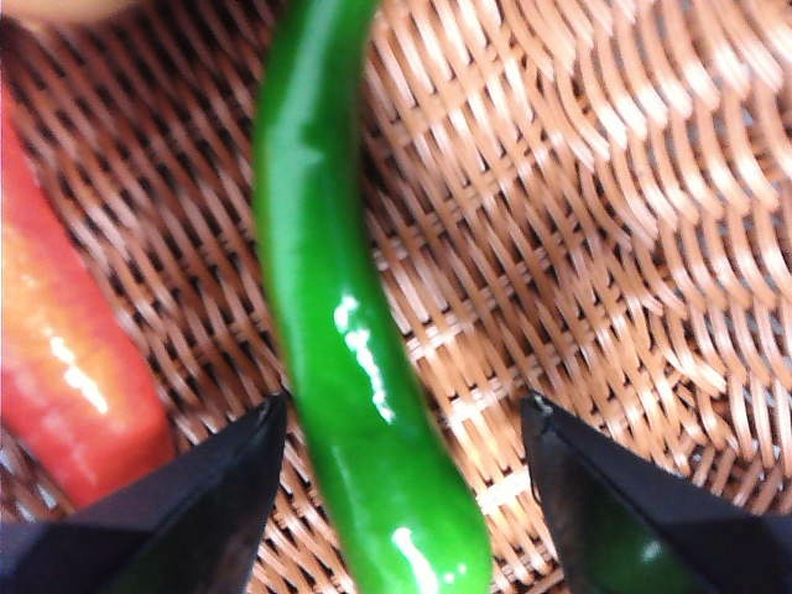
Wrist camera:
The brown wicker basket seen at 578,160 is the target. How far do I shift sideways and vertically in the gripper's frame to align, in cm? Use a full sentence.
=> It's 4.1 cm right and 5.6 cm up in the gripper's frame.
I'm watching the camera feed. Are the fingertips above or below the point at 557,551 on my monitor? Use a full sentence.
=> In the photo, the fingertips are above the point at 557,551.
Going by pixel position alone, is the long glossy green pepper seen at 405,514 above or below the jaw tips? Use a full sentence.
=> In the photo, the long glossy green pepper seen at 405,514 is below the jaw tips.
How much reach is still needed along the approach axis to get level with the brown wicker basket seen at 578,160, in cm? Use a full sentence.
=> Only counting the approach direction, the brown wicker basket seen at 578,160 is forward of the fingertip plane by 2.0 cm.
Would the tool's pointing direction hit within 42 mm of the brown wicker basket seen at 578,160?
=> no
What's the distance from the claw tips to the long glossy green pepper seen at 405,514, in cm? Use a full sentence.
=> The gap from the gripper tips to the long glossy green pepper seen at 405,514 is around 2.7 cm.
